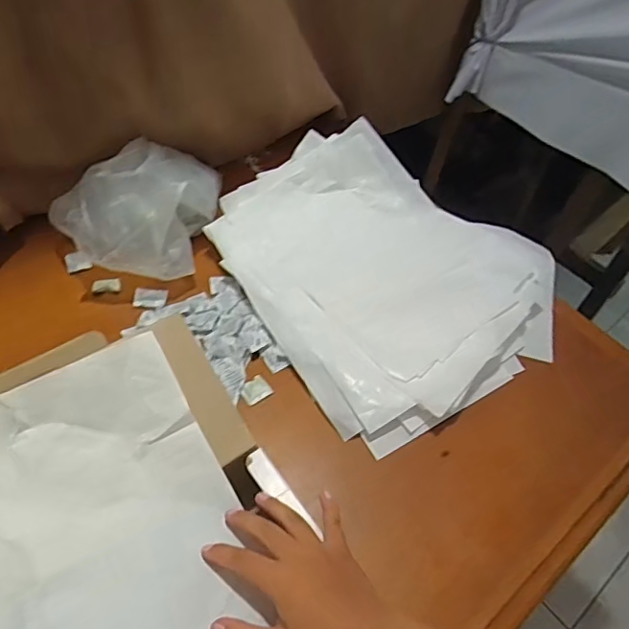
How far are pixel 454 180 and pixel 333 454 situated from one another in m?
1.333

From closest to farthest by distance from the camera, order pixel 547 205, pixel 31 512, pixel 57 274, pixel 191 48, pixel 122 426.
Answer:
pixel 31 512 → pixel 122 426 → pixel 191 48 → pixel 57 274 → pixel 547 205

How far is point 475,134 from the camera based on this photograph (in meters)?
1.583

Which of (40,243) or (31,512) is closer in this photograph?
(31,512)

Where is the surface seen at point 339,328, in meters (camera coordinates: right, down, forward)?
(0.032, 0.017, 0.678)

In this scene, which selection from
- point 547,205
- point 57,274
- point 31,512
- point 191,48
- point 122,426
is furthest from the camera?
point 547,205

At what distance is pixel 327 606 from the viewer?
38.6 cm

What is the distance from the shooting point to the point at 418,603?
1.748ft

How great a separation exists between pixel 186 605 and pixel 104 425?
157 mm

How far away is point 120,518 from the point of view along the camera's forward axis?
43.7cm

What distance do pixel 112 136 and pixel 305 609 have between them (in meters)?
0.601

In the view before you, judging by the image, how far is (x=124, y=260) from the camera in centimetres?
66.3

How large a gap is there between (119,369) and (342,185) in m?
0.461

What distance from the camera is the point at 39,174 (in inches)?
27.74

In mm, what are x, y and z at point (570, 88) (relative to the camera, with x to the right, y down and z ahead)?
(432, -382, 920)

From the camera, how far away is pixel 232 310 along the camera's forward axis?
0.711m

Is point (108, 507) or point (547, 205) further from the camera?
point (547, 205)

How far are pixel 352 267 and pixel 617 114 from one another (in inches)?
19.75

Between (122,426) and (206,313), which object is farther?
(206,313)

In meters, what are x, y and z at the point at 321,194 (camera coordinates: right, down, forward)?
(0.011, -0.176, 0.796)

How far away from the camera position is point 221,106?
0.746 meters

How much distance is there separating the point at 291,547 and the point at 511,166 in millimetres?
1393

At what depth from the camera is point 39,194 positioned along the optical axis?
0.725m
